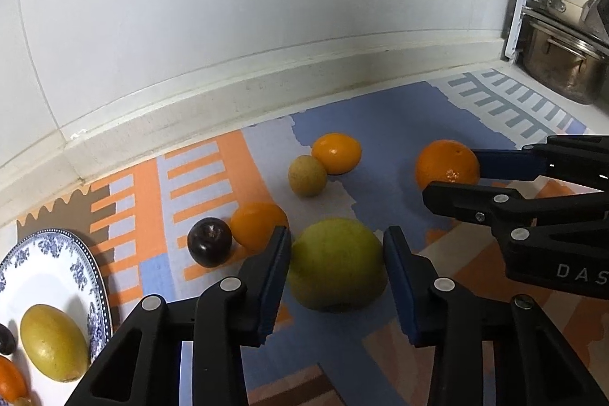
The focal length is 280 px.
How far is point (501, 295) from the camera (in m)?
0.135
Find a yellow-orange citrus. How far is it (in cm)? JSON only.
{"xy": [337, 153], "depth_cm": 20.0}
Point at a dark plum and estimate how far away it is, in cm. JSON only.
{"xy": [209, 242], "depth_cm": 14.0}
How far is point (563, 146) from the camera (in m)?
0.126
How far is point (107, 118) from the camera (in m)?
0.201
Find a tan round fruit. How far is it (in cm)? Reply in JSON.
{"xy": [307, 175], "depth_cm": 18.7}
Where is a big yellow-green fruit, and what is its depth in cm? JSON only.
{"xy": [337, 265], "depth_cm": 10.6}
